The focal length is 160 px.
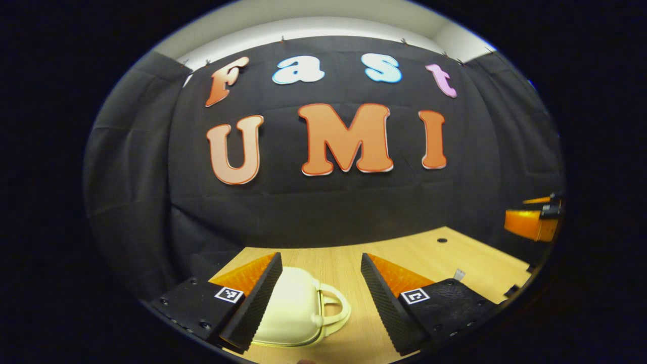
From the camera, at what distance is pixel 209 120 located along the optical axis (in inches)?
22.45

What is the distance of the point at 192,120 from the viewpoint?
22.20 inches

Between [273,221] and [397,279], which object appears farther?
[273,221]

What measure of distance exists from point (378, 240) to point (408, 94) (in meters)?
0.76

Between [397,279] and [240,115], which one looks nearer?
[397,279]

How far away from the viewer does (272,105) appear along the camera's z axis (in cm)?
56.3

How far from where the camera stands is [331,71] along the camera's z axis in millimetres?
531

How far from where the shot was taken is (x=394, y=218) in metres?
0.66

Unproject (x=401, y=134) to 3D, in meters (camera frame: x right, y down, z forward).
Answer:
(0.316, -0.230, 0.564)

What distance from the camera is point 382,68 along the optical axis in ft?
1.64

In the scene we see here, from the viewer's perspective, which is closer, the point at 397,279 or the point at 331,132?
the point at 397,279

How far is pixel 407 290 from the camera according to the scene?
0.07 meters

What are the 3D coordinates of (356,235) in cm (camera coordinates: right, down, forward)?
(15.4, 26.2, 68.9)

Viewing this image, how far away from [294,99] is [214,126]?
39.5 cm

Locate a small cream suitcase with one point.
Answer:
(292,309)

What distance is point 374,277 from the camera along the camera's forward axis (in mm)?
101

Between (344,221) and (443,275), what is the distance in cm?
47.4

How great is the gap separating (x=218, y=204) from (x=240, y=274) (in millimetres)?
707

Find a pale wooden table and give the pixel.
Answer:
(454, 252)
